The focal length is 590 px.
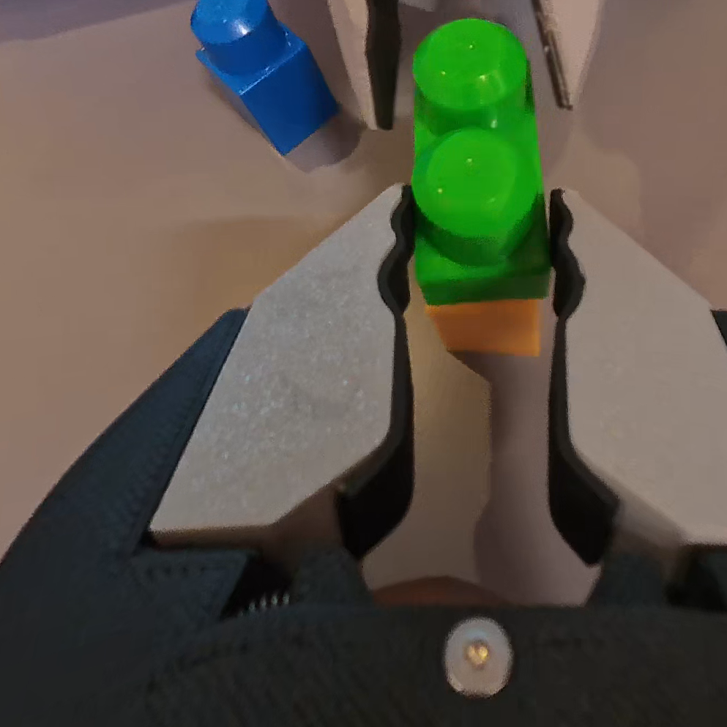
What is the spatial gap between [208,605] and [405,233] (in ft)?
0.247

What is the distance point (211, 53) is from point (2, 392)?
0.457 ft

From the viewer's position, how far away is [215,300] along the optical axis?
22.9 cm

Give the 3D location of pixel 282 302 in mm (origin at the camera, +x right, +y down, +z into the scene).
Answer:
(-12, -11, 100)

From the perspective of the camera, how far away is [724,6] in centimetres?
19.9

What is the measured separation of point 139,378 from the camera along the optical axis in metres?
0.229

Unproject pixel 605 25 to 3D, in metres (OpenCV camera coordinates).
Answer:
(0.101, -0.142, 0.213)

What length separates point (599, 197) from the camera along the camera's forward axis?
0.196m

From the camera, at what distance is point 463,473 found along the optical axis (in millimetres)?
187

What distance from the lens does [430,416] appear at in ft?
0.638

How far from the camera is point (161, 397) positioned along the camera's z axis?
88 millimetres

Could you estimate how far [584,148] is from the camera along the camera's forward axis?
0.202 m
